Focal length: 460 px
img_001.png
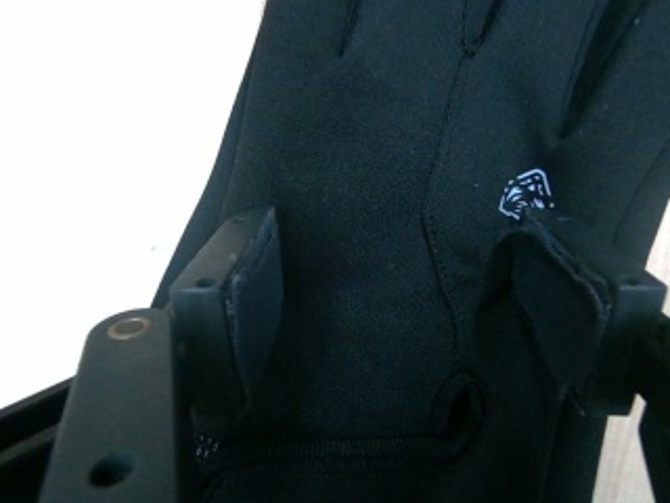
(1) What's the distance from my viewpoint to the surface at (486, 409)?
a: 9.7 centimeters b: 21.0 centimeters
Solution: a
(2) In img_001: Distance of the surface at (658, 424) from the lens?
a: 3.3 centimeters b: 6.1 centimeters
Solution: b
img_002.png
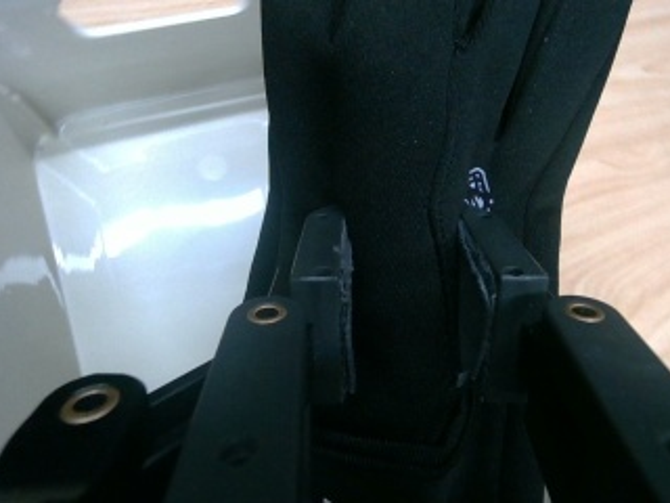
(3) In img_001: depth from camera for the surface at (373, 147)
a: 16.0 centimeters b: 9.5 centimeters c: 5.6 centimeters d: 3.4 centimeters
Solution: b
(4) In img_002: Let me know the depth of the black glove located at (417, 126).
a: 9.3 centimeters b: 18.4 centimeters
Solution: a
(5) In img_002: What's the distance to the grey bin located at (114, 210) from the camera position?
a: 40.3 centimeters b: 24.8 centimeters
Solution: b
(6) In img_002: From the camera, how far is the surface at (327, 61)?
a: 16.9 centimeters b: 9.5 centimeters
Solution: b
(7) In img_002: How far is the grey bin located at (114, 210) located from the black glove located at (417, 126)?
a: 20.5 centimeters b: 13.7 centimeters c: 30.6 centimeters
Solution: a
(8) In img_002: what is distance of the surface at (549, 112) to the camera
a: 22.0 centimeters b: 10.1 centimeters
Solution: b
